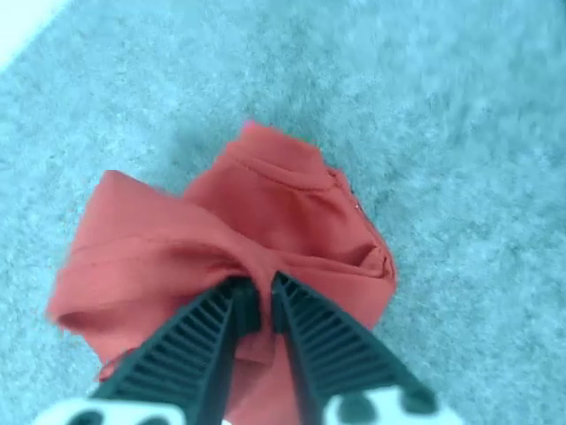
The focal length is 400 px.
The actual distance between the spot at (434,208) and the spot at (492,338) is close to 0.071 m.
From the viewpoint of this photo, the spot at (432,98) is 0.225 m away.
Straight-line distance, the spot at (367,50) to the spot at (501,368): 0.187 m.
